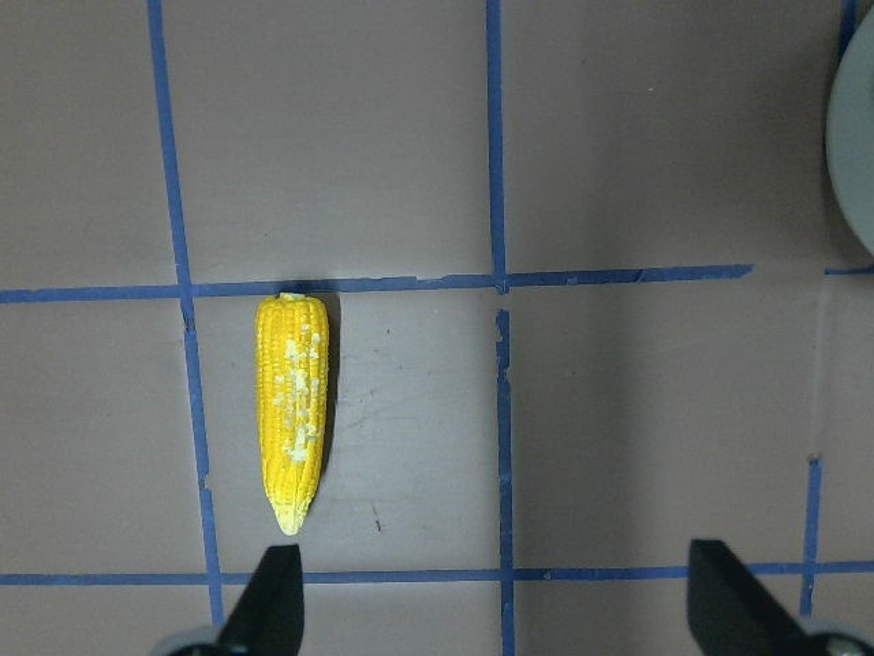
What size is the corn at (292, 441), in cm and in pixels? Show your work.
True size: about 18.0 cm
Edges: (292, 294), (292, 533)
Size in pixels = 533 - 294 = 239 px
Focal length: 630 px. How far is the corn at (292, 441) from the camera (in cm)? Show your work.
Depth = focal length * true size / size in pixels = 630 * 18.0 / 239 = 47.4 cm
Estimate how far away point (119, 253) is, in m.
0.479
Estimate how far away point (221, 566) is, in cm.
52.2
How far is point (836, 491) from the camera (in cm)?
49.3
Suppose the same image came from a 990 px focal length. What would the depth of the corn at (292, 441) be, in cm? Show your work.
Depth = focal length * true size / size in pixels = 990 * 18.0 / 239 = 74.6 cm
